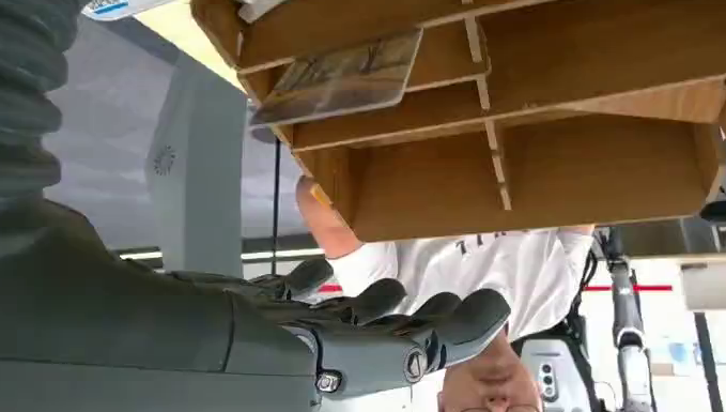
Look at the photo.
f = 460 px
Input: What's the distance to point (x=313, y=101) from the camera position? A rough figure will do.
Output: 6 inches
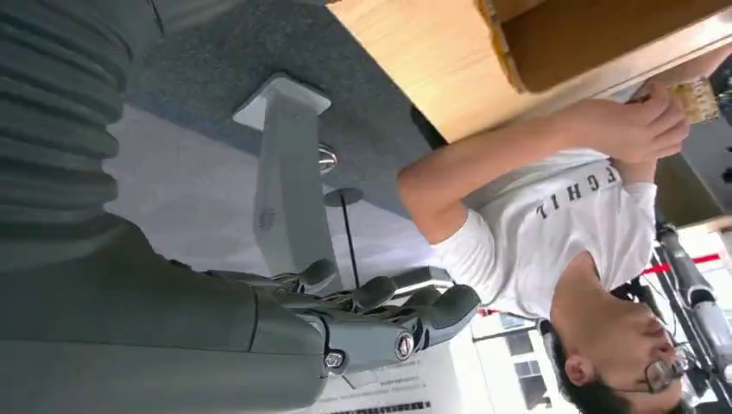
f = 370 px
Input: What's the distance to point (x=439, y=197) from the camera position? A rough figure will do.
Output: 23 inches
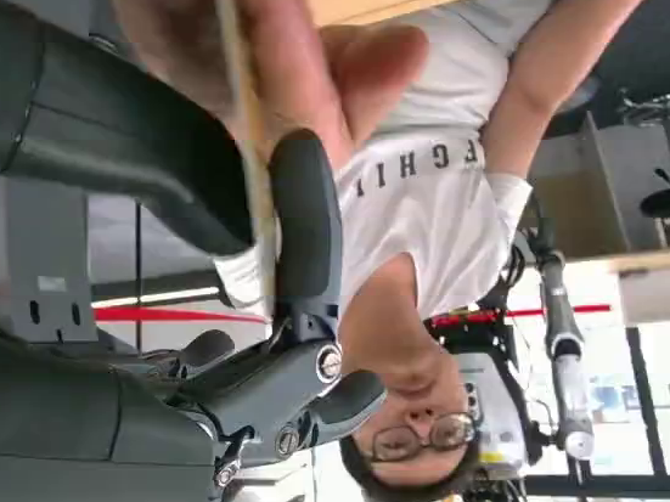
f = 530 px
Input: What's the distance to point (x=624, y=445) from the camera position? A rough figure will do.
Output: 196 inches
